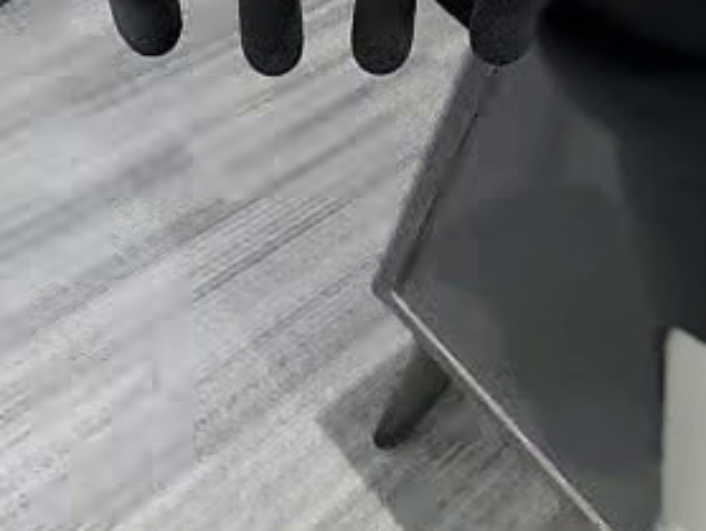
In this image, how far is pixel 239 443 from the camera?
25.03 inches

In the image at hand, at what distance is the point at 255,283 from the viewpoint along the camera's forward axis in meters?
0.714

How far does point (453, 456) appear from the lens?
66.1 cm

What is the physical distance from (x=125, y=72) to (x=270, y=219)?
0.230 meters

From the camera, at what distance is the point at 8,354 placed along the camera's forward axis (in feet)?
2.118

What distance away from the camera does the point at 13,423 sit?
2.029ft

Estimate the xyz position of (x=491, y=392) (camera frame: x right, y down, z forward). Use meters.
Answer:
(0.080, 0.073, 0.468)

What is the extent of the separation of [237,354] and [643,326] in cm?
41.0

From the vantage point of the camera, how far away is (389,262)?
492 mm

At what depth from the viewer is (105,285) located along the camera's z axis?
68.9 cm

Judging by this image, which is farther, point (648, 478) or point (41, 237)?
point (41, 237)

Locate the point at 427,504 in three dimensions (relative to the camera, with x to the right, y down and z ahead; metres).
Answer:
(0.058, 0.185, 0.637)

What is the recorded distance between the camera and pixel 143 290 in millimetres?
691

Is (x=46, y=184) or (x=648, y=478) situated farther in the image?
(x=46, y=184)

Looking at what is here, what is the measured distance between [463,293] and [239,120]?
450 millimetres

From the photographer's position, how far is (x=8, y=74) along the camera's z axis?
31.22 inches

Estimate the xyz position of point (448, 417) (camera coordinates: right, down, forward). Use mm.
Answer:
(80, 126, 678)

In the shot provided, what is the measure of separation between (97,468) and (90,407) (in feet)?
0.160

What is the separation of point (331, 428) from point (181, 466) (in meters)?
0.119

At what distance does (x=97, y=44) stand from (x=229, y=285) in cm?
32.1
